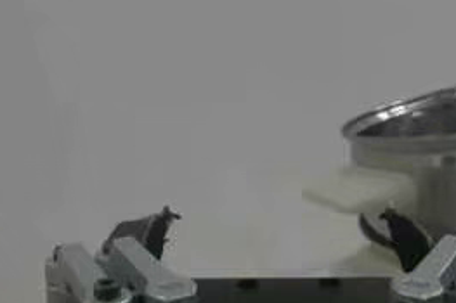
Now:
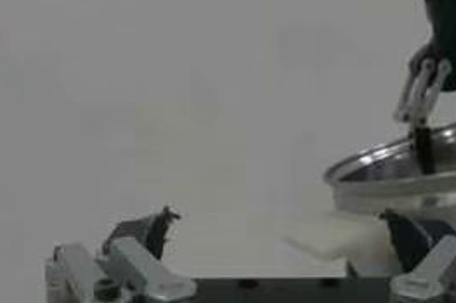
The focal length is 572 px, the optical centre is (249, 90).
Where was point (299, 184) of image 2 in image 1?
[304, 140]
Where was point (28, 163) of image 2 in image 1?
[35, 107]
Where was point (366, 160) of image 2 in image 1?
[384, 116]
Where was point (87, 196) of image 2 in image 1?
[93, 142]
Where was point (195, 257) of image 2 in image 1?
[197, 206]
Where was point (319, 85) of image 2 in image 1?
[330, 42]
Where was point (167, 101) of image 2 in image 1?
[176, 51]
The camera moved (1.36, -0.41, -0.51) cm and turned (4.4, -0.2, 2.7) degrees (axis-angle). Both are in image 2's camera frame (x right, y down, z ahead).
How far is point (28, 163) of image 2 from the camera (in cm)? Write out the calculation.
Same point in image 1: (35, 107)
Lens distortion: small
Corrected for the turn = (35, 107) rotated by (-4.4, 0.2, -2.7) degrees = (38, 161)
Parallax in x = 38 - 28 = 10 px
Pixels from centre = 38 - 249 = -211 px
Depth = (focal length * move right - pixels from centre * move ahead) / parallax = (572 * 1.36 - (-211) * (-0.51)) / 10 = (777.92 - 107.61) / 10 = 670.31 / 10 = 67.0 cm
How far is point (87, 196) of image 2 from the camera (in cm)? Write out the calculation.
Same point in image 1: (93, 142)
Lens distortion: small
Corrected for the turn = (93, 142) rotated by (-4.4, 0.2, -2.7) degrees = (97, 194)
Parallax in x = 97 - 87 = 10 px
Pixels from centre = 97 - 249 = -152 px
Depth = (focal length * move right - pixels from centre * move ahead) / parallax = (572 * 1.36 - (-152) * (-0.51)) / 10 = (777.92 - 77.52) / 10 = 700.4 / 10 = 70.0 cm
